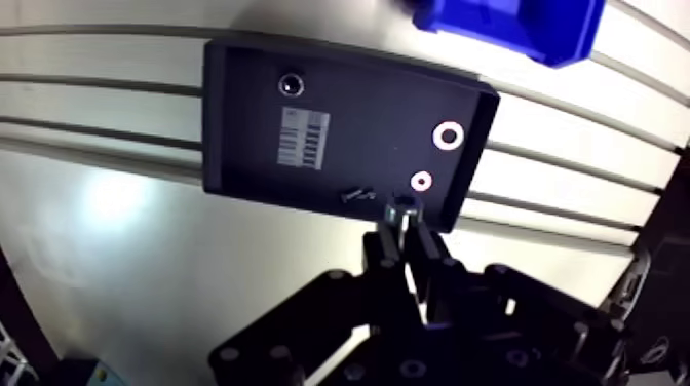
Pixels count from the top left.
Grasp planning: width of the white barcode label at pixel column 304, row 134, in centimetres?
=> 3.6cm or so.
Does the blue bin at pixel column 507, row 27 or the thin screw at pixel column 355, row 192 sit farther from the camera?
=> It's the thin screw.
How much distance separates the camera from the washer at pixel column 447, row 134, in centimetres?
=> That's 29.6cm.
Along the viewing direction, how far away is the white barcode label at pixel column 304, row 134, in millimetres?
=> I'd say 306mm.
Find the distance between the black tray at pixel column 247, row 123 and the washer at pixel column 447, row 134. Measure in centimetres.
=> 15.7cm or so.
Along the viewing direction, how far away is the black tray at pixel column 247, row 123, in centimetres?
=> Looks like 30.4cm.
